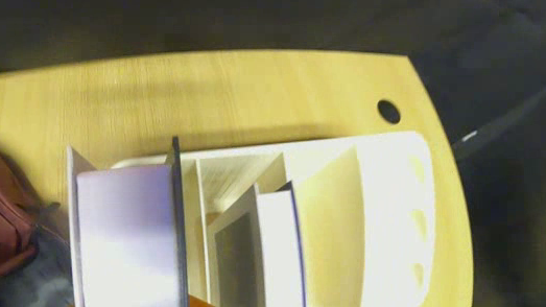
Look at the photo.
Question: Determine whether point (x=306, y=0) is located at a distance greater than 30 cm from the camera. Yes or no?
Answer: yes

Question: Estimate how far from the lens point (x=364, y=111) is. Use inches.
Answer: about 24.7 in

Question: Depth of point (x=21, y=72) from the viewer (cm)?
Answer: about 44.5 cm

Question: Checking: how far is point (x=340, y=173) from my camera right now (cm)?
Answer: about 38.8 cm

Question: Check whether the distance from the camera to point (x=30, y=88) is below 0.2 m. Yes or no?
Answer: no

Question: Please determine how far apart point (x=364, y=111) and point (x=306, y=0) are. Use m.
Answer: about 0.273 m

